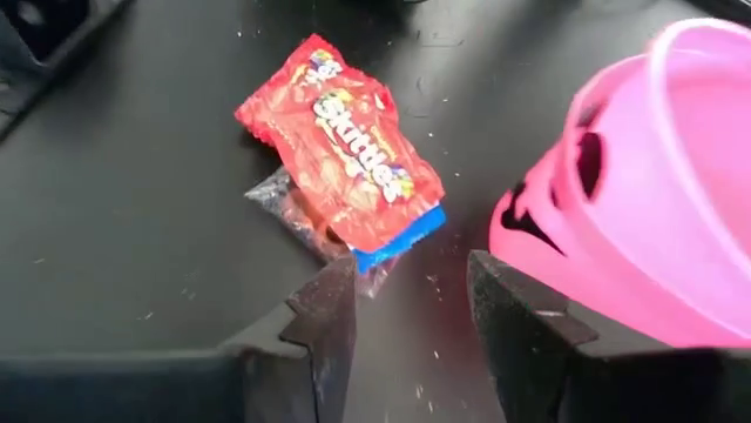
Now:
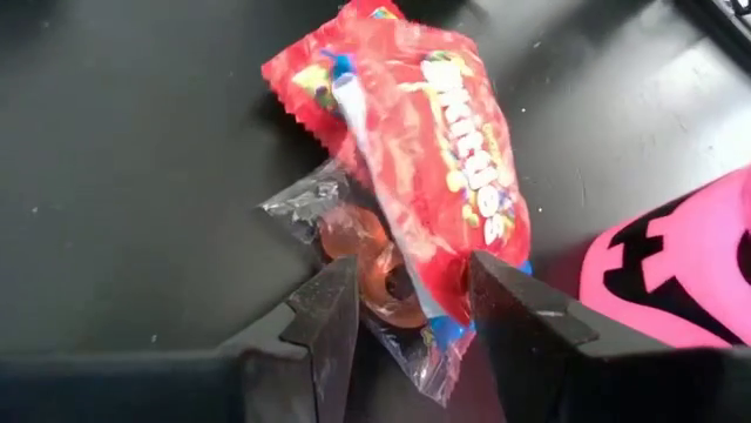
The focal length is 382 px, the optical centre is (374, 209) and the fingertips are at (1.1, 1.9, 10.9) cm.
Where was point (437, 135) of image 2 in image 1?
[332, 146]
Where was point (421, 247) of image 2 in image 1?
[338, 214]
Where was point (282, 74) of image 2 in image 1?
[248, 115]
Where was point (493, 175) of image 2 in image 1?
[383, 157]
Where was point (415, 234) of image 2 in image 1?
[332, 207]
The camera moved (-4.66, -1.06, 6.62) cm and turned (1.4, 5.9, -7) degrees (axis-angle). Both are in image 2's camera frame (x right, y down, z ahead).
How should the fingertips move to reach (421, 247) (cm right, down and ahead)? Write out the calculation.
Same point in image 1: (338, 214)
Lens distortion: small
With the camera's turn undone = (338, 214) rotated by (-1.4, -5.9, 7) degrees = (297, 217)
Parallax in x = 297 − 421 = -124 px
Pixels from centre = 297 − 374 = -77 px
Depth = (focal length × move right − pixels from centre × move ahead) ÷ parallax = (382 × (-4.66) − (-77) × 6.62) ÷ (-124) = (-1780.12 − (-509.74)) ÷ (-124) = -1270.38 ÷ (-124) = 10.2 cm
Right of the camera = (x − centre x) × depth ÷ focal length = (421 − 374) × 10.2 ÷ 382 = 1.3 cm
Down from the camera = (y − centre y) × depth ÷ focal length = (247 − 209) × 10.2 ÷ 382 = 1.0 cm
Offset = (right, down, depth) − fingertips = (1.3, 1.0, 10.2) − (1.1, 1.9, 10.9) = (0.2, -0.9, -0.7) cm
Would the fingertips close on that exact spot? maybe
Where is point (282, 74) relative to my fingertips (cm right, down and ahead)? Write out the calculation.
Same point in image 1: (248, 115)
Lens distortion: small
With the camera's turn undone = (248, 115) rotated by (-1.4, -5.9, 7) degrees = (216, 104)
Parallax in x = 216 − 282 = -66 px
Pixels from centre = 216 − 374 = -158 px
Depth = (focal length × move right − pixels from centre × move ahead) ÷ parallax = (382 × (-4.66) − (-158) × 6.62) ÷ (-66) = (-1780.12 − (-1045.96)) ÷ (-66) = -734.16 ÷ (-66) = 11.1 cm
Right of the camera = (x − centre x) × depth ÷ focal length = (282 − 374) × 11.1 ÷ 382 = -2.7 cm
Down from the camera = (y − centre y) × depth ÷ focal length = (74 − 209) × 11.1 ÷ 382 = -3.9 cm
Offset = (right, down, depth) − fingertips = (-2.7, -3.9, 11.1) − (1.1, 1.9, 10.9) = (-3.8, -5.8, 0.2) cm
Would the fingertips close on that exact spot? no
